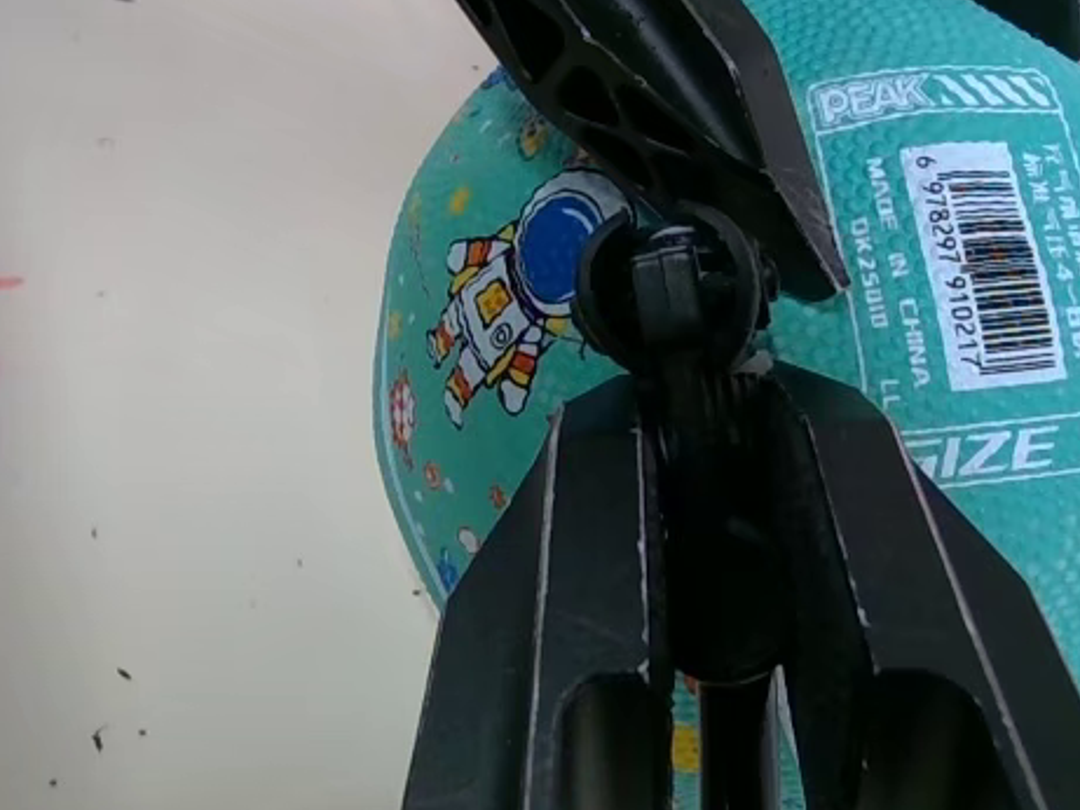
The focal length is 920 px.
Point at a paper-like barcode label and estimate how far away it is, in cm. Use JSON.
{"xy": [996, 312], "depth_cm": 10.4}
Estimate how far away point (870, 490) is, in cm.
7.1
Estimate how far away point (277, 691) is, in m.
0.191
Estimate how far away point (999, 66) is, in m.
0.118
